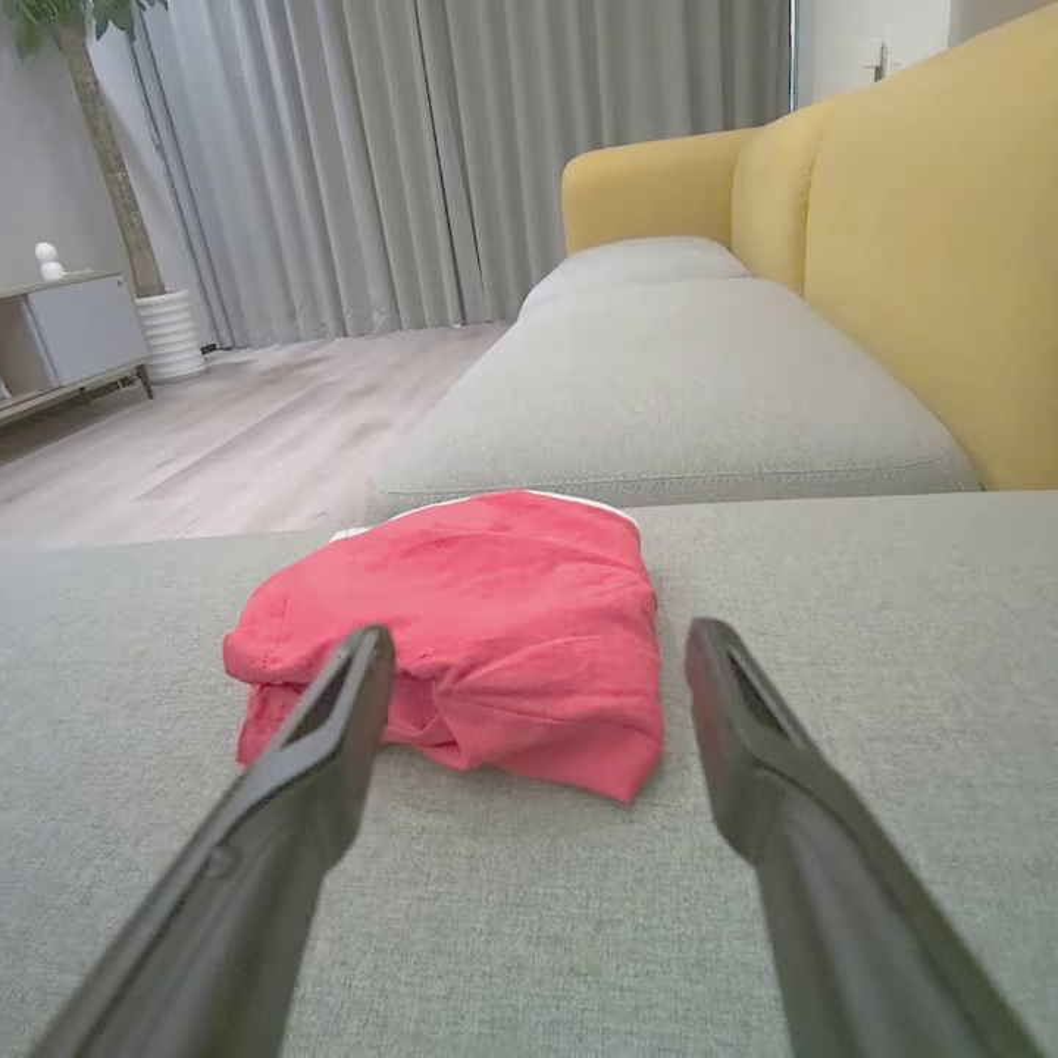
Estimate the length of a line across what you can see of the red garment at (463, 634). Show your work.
Actual size ≈ 16.4 cm
Edges: (245, 612), (657, 655)
Apparent size = √((657 - 245)² + (655 - 612)²) = 414 px
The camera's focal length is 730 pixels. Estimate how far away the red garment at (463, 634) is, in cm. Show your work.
Distance from the camera = focal length · actual size / apparent size = 730 · 16.4 / 414 = 28.9 cm
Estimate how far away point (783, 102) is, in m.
3.055
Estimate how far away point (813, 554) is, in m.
0.382
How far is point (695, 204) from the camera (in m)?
2.527
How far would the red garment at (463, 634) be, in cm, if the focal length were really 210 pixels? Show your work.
Distance from the camera = focal length · actual size / apparent size = 210 · 16.4 / 414 = 8.3 cm
